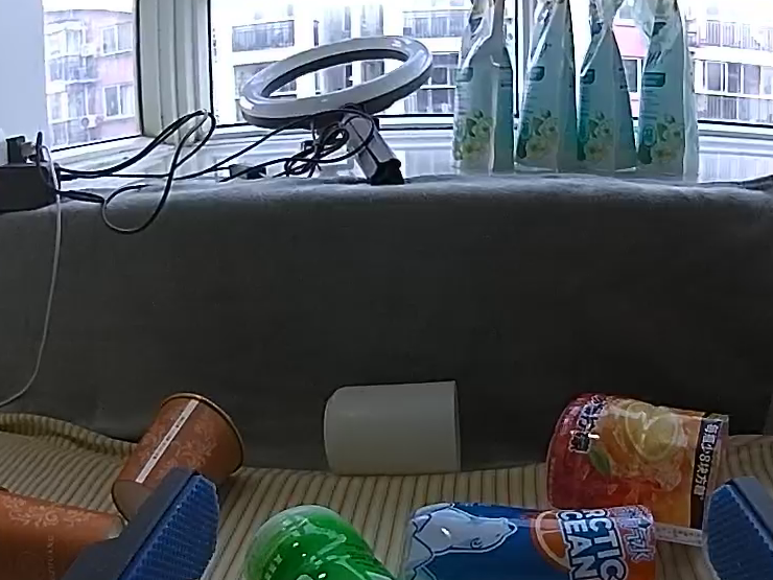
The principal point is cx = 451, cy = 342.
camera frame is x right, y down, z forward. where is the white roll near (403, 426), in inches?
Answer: (-1.5, 3.5, 18.0)
